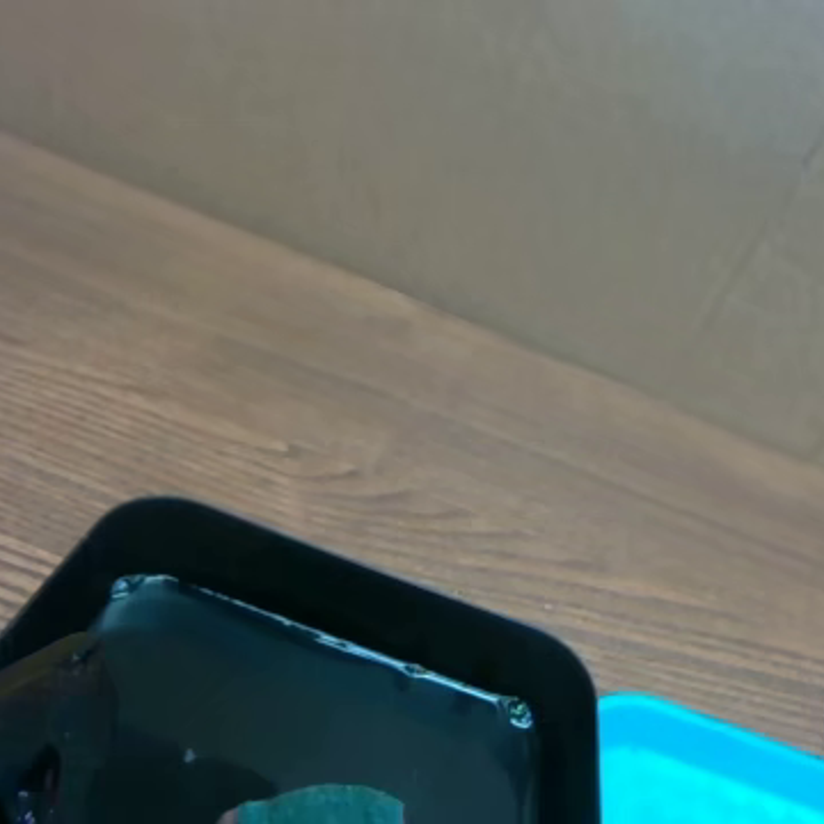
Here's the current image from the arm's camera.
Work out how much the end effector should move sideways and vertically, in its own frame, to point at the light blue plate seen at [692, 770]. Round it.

4 inches right, 8 inches down

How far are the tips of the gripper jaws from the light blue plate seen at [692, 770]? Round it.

roughly 10 inches

